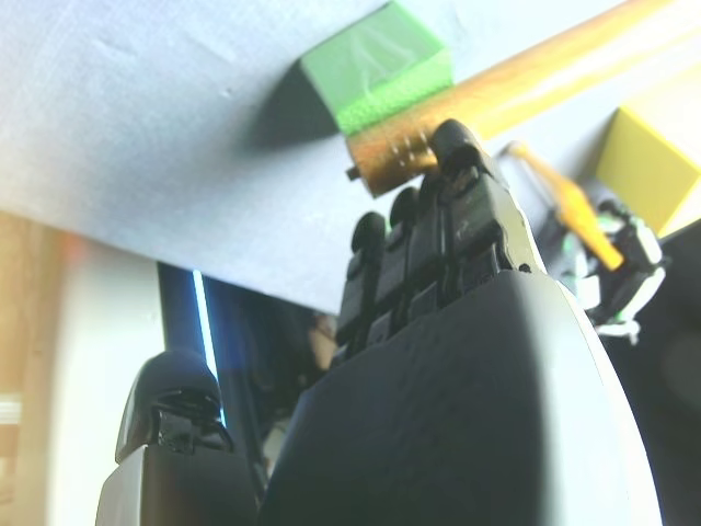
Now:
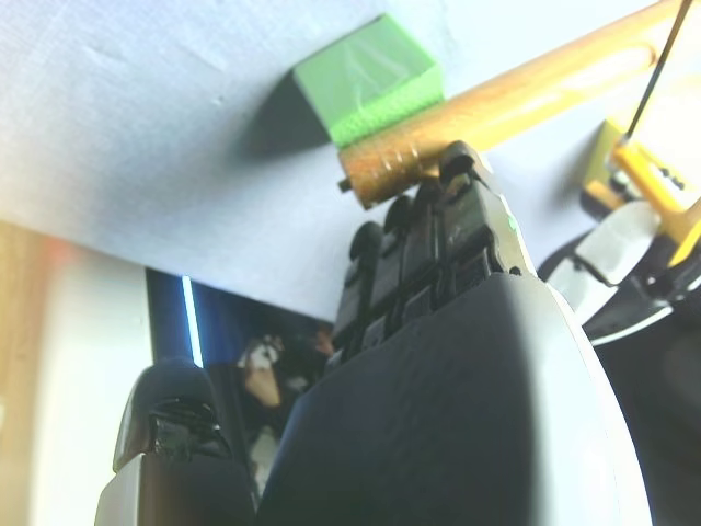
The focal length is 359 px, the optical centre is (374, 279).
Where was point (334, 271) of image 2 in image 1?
[343, 264]
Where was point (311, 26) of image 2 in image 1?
[318, 15]
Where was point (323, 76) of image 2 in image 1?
[331, 64]
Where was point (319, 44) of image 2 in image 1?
[326, 33]
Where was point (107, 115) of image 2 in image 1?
[118, 109]
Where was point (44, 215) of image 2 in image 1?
[57, 209]
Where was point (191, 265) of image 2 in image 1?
[201, 259]
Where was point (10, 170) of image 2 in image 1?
[24, 165]
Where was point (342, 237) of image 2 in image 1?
[350, 229]
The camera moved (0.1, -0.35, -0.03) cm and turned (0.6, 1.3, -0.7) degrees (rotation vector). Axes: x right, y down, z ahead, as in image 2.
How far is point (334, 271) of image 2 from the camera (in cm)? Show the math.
In image 1: (343, 264)
Lens distortion: small
With the camera's turn undone = (343, 264) rotated by (-0.6, -1.3, 0.7) degrees = (335, 267)
Parallax in y = 267 - 271 = -4 px, too small to triangulate
Depth ≈ 36.8 cm
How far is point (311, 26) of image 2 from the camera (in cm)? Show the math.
In image 1: (318, 15)
Lens distortion: small
With the camera's turn undone = (318, 15) rotated by (-0.6, -1.3, 0.7) degrees = (313, 19)
Parallax in y = 19 - 26 = -7 px, too small to triangulate
Depth ≈ 18.0 cm
